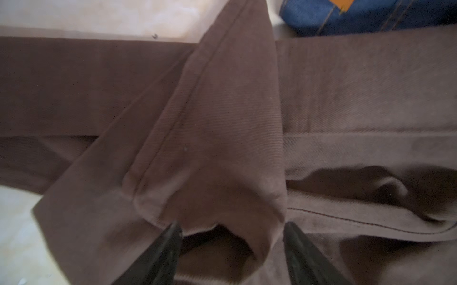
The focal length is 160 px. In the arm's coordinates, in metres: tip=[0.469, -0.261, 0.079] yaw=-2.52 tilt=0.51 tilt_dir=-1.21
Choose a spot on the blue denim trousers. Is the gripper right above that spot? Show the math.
Blue denim trousers: at (358, 17)
Where the gripper would land: (224, 204)
Offset right in the picture ≈ 0.112 m
Offset up in the picture ≈ 0.149 m
Picture right, in the arm's axes = (cos(yaw), sin(yaw)) = (cos(-2.52), sin(-2.52)) = (-0.813, -0.582)
Picture up, in the arm's axes = (-sin(yaw), cos(yaw)) = (0.582, -0.813)
Move = offset right × picture right + offset up × picture up = 0.112 × (-0.813, -0.582) + 0.149 × (0.582, -0.813) = (-0.004, -0.186) m
Target = tip + move = (0.469, -0.261) + (-0.004, -0.186) = (0.465, -0.447) m
Distance to move = √((-0.004)² + (-0.186)²) = 0.186 m
Lined up (within 0.02 m)? 0.186 ≥ 0.02, so no
